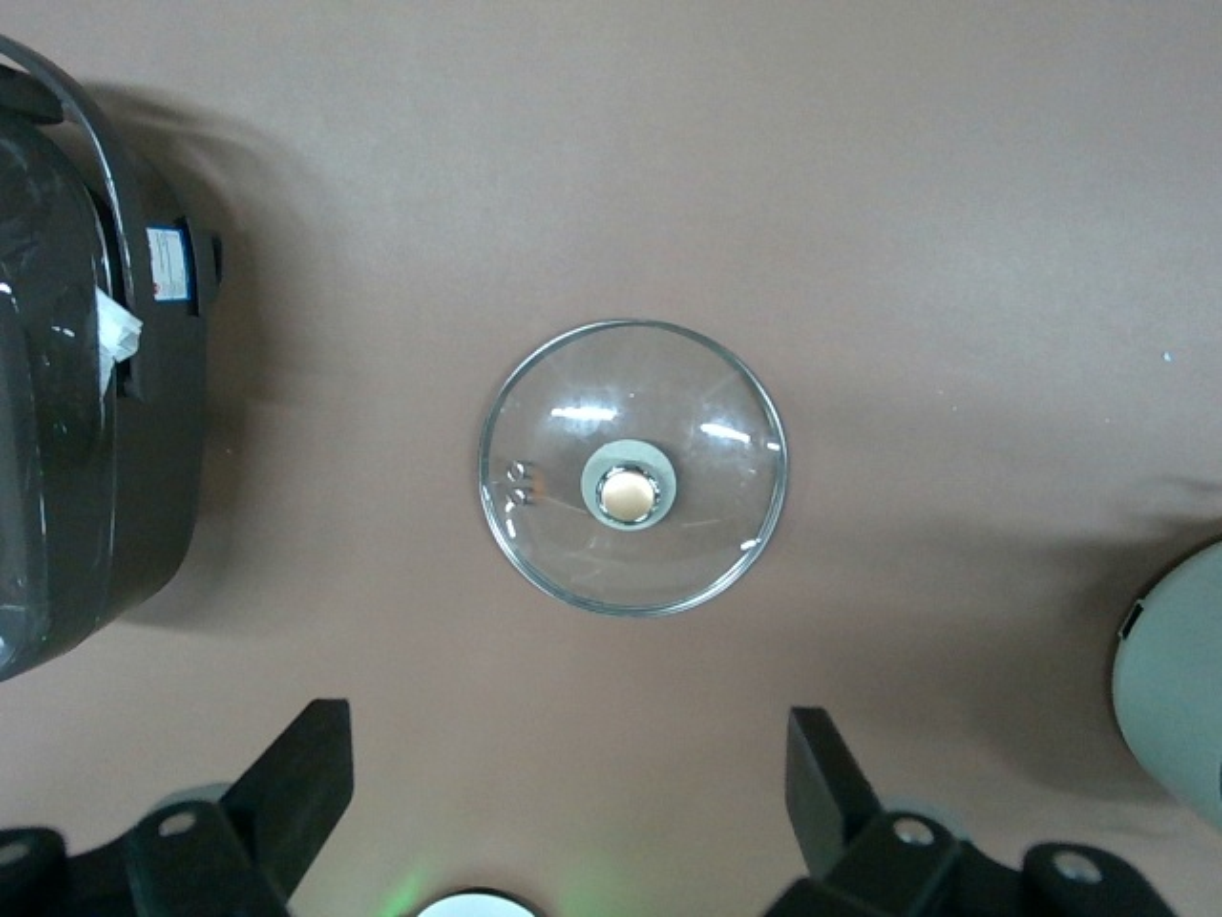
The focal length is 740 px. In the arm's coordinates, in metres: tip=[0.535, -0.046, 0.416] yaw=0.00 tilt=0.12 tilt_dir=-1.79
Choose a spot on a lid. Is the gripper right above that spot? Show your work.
Lid: at (631, 402)
Spot straight below the gripper: (617, 440)
Offset right in the picture ~ 0.011 m
Offset up in the picture ~ 0.025 m
Picture right, in the arm's axes = (cos(yaw), sin(yaw)) = (cos(0.00), sin(0.00)) = (1.000, 0.000)
Picture up, in the arm's axes = (-sin(yaw), cos(yaw)) = (0.000, 1.000)
Move = offset right * picture right + offset up * picture up = 0.011 * (1.000, 0.000) + 0.025 * (0.000, 1.000) = (0.011, 0.025) m
Goal = tip + move = (0.535, -0.046) + (0.011, 0.025) = (0.546, -0.021) m
Length of the move = sqrt(0.011**2 + 0.025**2) = 0.027 m
Lined up (within 0.02 m)? 0.027 >= 0.02, so no
